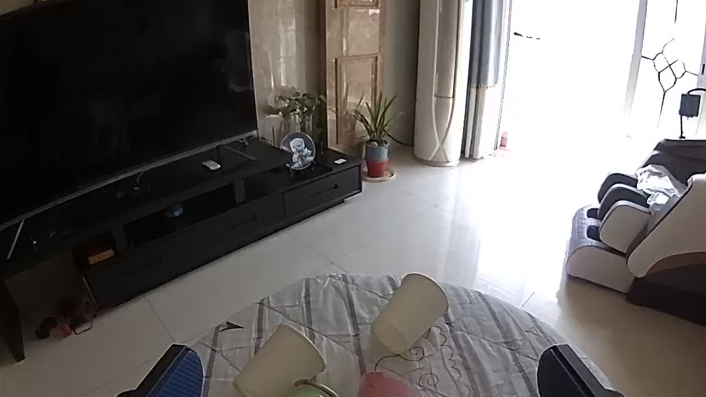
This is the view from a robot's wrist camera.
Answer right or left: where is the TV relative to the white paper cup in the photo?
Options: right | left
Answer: left
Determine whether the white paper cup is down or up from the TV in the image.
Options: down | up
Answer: down
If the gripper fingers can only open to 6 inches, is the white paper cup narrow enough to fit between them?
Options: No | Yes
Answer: Yes
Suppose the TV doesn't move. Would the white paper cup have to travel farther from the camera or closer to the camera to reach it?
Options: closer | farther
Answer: farther
